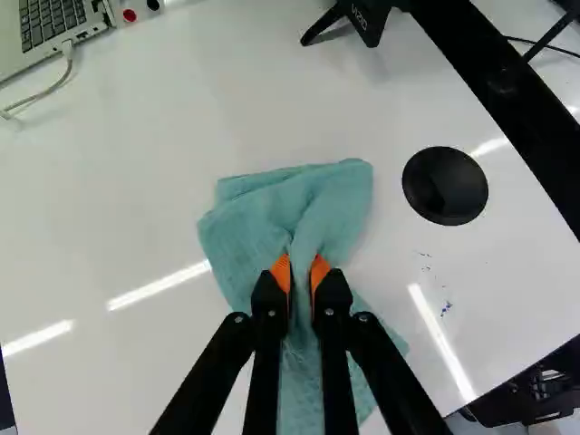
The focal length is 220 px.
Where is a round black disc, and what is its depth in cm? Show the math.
Position in the image: (446, 185)
Edge pixels: (414, 154), (476, 216)
Size in pixels = √((476 - 414)² + (216 - 154)²) = 88 px
Actual size ≈ 8.9 cm
Depth = focal length × actual size / size in pixels = 220 × 8.9 / 88 = 22.2 cm
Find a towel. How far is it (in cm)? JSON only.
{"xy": [336, 205], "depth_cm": 19.6}
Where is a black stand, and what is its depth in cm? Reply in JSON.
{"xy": [359, 18], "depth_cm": 21.3}
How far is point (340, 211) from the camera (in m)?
0.20
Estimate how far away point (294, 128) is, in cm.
24.8
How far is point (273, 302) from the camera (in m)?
0.12
